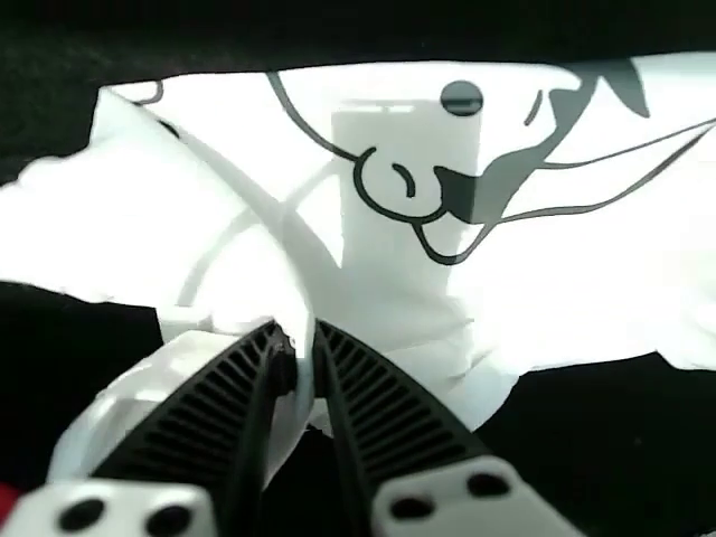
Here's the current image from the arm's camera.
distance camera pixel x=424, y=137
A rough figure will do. 0.13 m
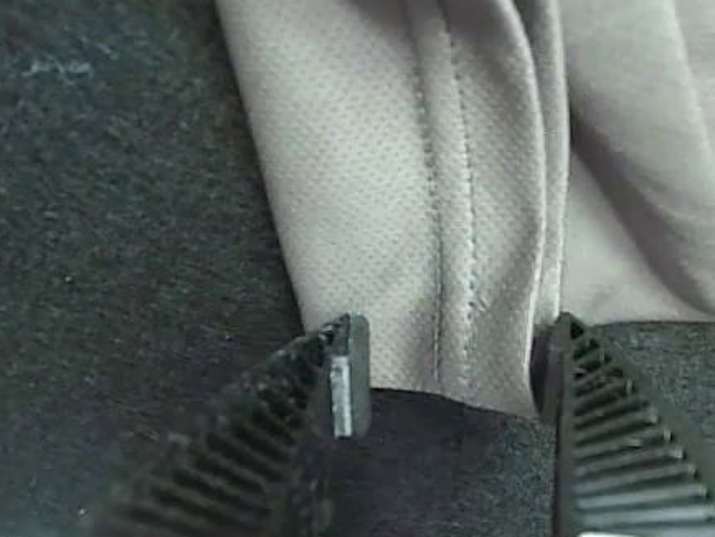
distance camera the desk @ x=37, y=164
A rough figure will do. 0.13 m
